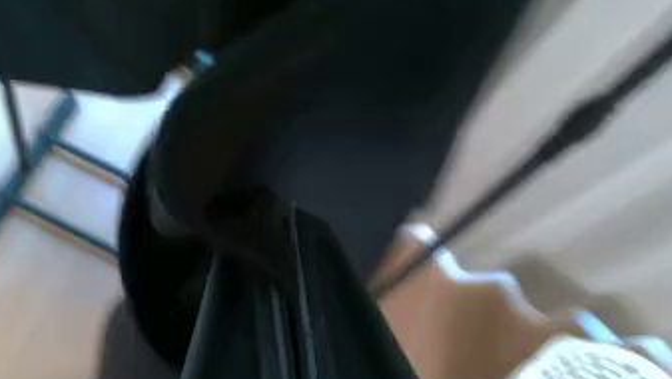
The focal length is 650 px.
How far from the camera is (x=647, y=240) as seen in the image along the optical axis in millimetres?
1184

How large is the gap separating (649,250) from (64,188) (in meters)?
1.12

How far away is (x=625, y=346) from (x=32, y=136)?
1.40 meters

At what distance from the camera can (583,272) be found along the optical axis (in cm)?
133.9

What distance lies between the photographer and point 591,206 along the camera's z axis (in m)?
1.17

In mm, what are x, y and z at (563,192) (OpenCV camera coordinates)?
(373, 8, 1156)

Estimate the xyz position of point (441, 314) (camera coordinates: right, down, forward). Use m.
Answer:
(0.223, 0.271, 1.432)

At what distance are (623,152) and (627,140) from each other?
0.03 metres

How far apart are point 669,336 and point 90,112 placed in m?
1.33

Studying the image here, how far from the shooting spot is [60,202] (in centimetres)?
129.1

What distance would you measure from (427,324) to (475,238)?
20.9 cm

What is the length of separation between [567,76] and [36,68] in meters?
0.69

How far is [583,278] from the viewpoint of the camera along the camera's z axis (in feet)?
4.43

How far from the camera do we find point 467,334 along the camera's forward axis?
143.1 centimetres

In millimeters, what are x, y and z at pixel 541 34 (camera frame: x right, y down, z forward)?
(257, -196, 901)

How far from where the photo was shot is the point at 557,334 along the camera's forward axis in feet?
4.92

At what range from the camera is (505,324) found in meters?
1.47

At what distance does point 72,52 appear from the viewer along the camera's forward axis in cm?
62.3
